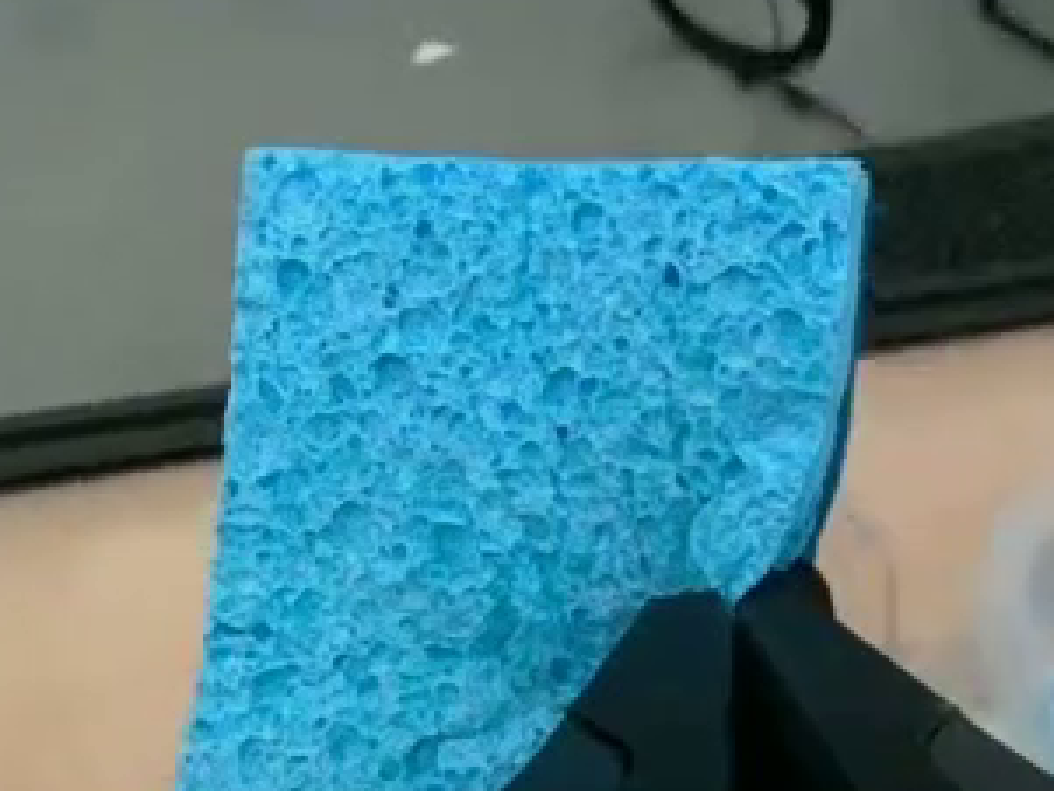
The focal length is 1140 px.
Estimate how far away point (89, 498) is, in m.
0.375
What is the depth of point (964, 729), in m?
0.072
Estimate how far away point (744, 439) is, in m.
0.102
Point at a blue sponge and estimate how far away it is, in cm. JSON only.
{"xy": [544, 348], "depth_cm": 10.3}
